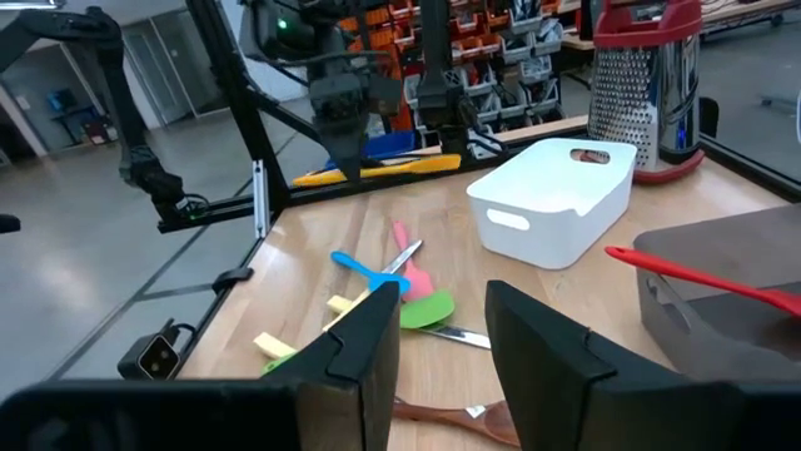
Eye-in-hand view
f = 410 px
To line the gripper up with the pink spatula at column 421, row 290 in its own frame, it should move 1.1 centimeters right and 18.1 centimeters down.
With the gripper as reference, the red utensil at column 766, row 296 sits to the right.
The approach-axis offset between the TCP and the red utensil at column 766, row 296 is 17.0 centimeters.
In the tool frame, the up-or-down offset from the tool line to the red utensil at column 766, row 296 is 9.9 centimeters down.
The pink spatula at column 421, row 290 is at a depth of 47.9 centimeters.
